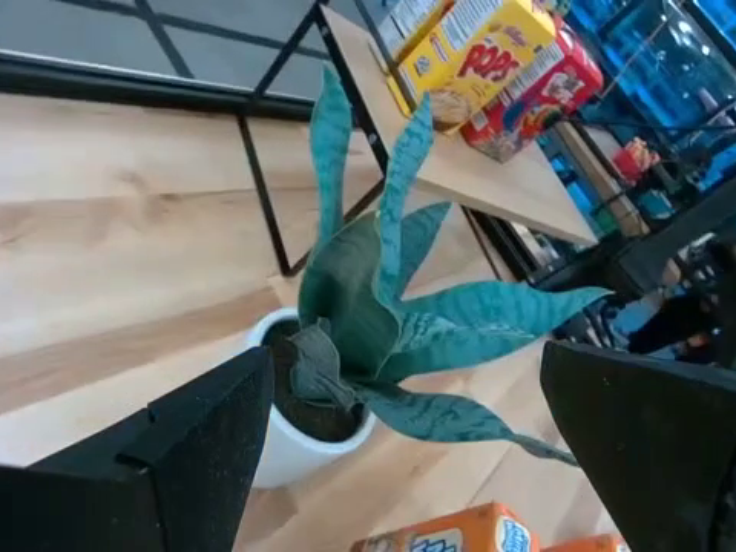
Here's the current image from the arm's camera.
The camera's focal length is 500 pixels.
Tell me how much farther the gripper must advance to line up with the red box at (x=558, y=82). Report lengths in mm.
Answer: 366 millimetres
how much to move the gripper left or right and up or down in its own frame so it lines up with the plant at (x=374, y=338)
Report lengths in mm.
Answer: left 4 millimetres, down 42 millimetres
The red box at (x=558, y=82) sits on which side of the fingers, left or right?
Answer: right
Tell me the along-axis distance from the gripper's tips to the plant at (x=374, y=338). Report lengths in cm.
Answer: 9.6 centimetres
